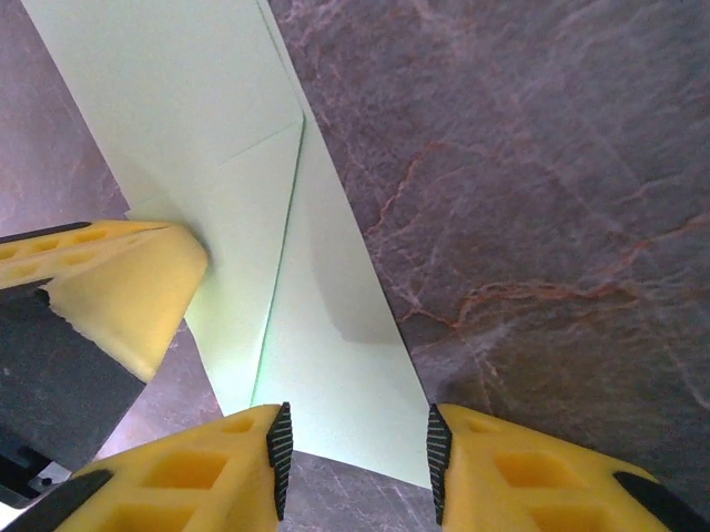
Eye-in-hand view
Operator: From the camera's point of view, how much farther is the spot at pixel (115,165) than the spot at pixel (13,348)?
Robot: About 5.0 cm.
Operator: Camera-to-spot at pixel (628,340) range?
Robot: About 6.3 cm.
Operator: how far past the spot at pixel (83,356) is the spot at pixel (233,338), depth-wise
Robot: About 3.6 cm.
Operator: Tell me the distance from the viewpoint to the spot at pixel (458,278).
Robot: About 7.8 cm.
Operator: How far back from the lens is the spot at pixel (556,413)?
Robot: About 7.6 cm.
